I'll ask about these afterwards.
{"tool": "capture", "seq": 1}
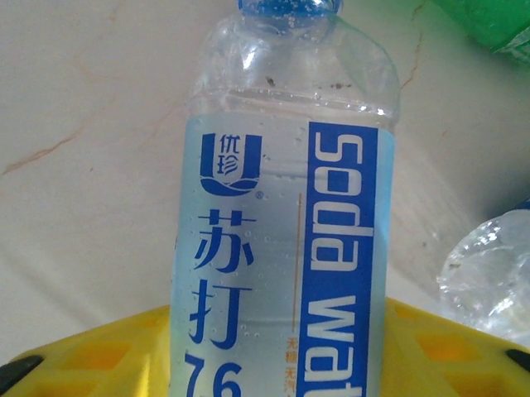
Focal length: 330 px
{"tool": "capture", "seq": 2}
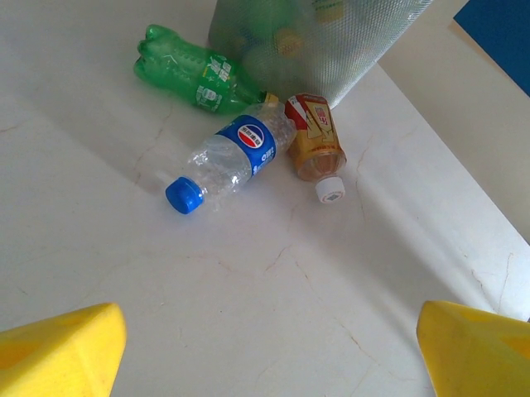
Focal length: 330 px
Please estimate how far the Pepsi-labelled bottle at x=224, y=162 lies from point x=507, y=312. Looks like 16.6in.
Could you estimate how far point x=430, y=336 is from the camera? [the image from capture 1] Estimated at 2.8in.
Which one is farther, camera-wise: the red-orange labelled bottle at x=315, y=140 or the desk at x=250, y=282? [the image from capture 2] The red-orange labelled bottle sits farther back.
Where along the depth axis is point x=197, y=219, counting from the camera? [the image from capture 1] About 2.8in.
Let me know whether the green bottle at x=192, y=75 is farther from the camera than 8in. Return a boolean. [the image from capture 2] True
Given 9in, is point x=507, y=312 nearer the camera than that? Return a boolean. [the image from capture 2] False
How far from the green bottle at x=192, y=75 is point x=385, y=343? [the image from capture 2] Roughly 13.3in in a straight line.
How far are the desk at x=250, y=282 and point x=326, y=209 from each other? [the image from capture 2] I'd say 5.4in.
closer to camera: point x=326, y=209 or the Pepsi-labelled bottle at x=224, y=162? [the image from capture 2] The Pepsi-labelled bottle at x=224, y=162, it seems.
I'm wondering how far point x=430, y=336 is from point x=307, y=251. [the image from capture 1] Best guess: 1.3in.
